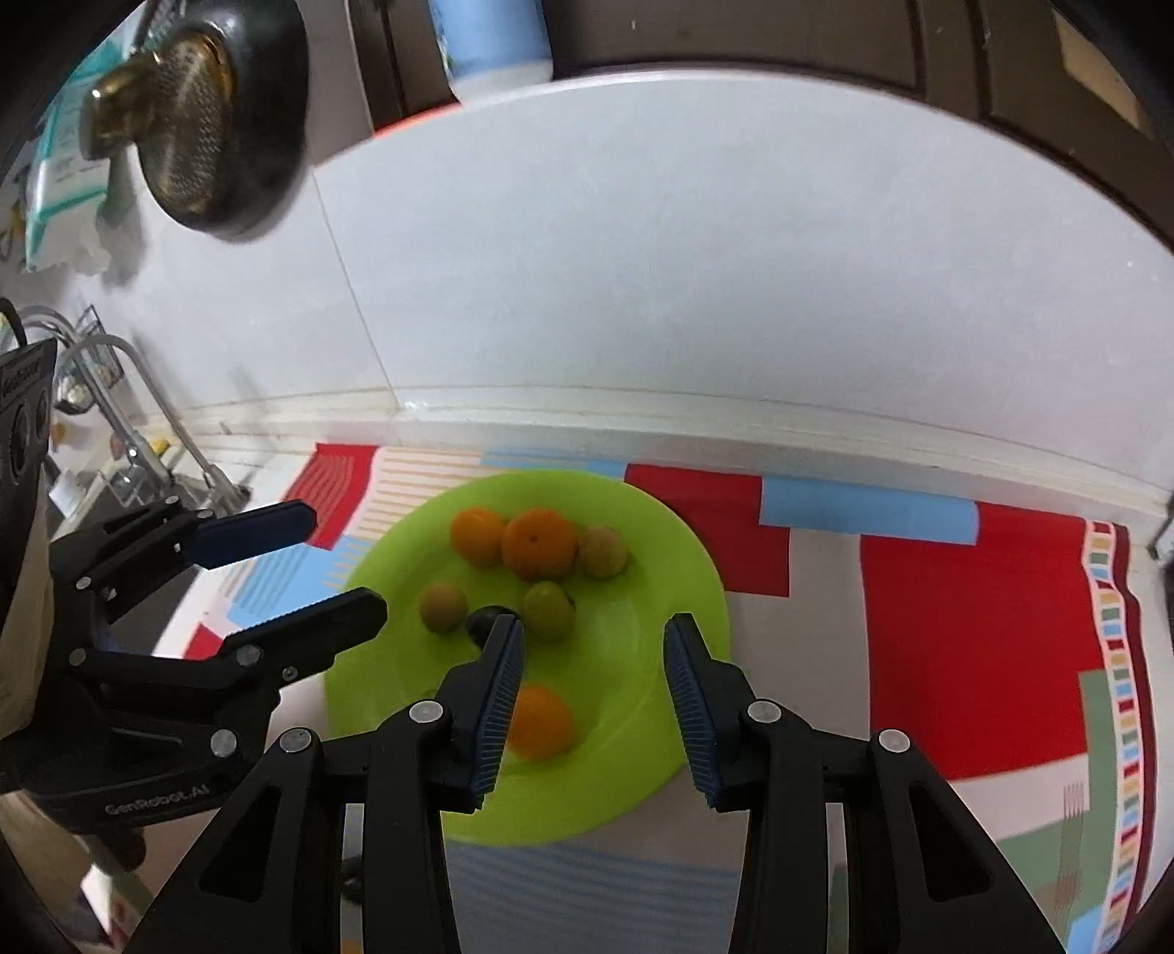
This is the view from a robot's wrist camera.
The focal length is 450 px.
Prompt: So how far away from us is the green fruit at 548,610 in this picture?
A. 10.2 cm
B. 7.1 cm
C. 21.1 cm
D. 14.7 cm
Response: C

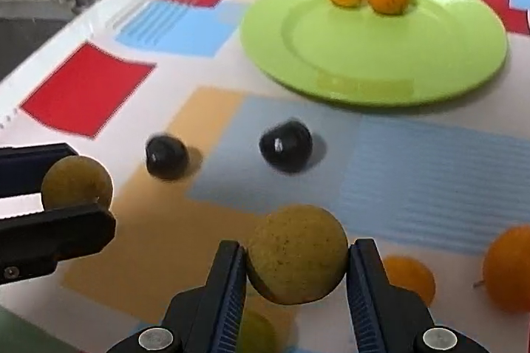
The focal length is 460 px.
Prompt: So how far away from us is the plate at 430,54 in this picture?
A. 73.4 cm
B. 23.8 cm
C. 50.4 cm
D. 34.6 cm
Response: D

